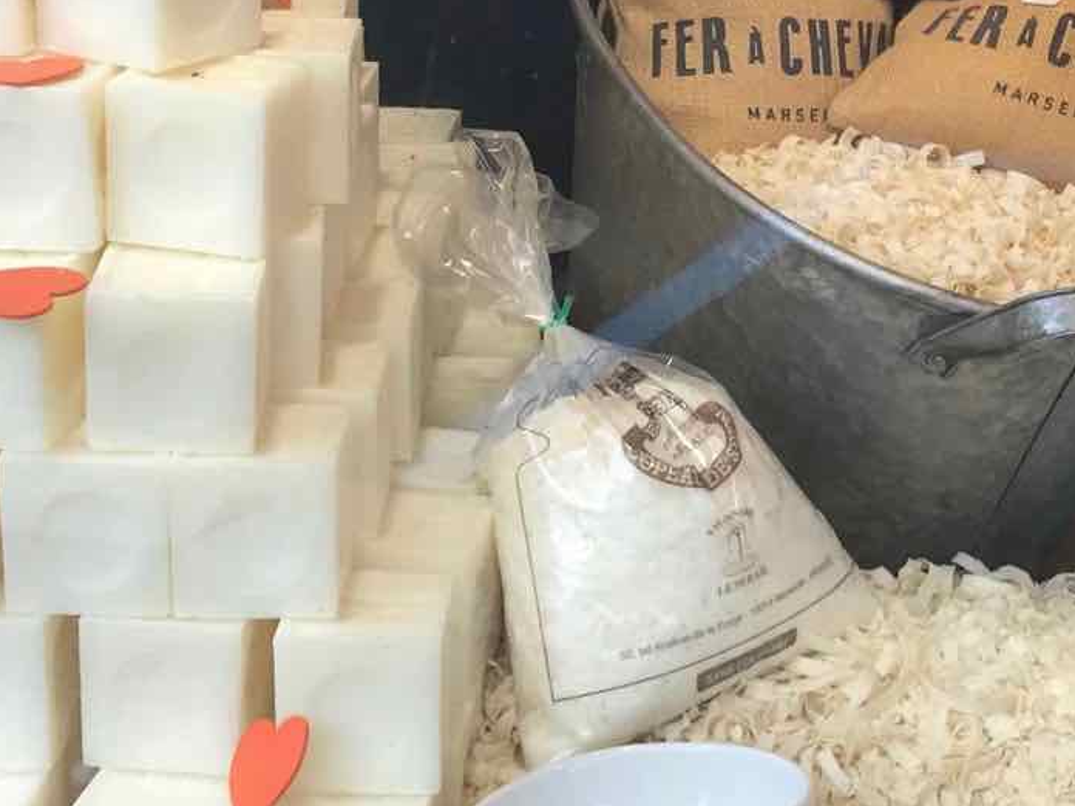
Question: Give the 3D distance separating the burlap sack at (1063, 68) and the galvanized metal tub at (881, 342). A rough figure will do.
Answer: 0.2m

